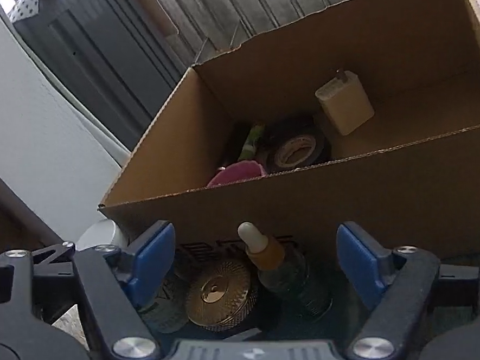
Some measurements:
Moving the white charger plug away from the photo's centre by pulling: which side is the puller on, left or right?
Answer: Right.
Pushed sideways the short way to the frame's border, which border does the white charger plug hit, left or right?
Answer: Right.
